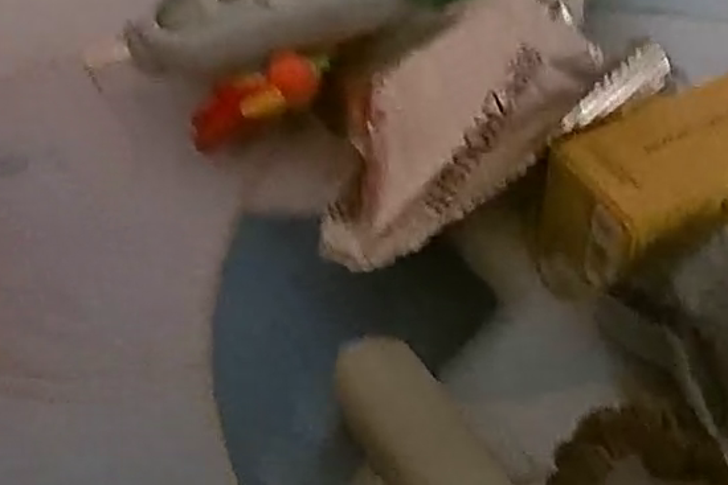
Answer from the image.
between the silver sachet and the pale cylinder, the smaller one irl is the pale cylinder.
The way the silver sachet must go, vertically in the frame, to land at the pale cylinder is down.
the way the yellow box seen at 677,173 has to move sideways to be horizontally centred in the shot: left.
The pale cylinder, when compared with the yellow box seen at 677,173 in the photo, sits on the left.
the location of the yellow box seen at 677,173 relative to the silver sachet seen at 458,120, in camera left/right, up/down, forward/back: 0.051m to the right, 0.012m down and 0.001m back
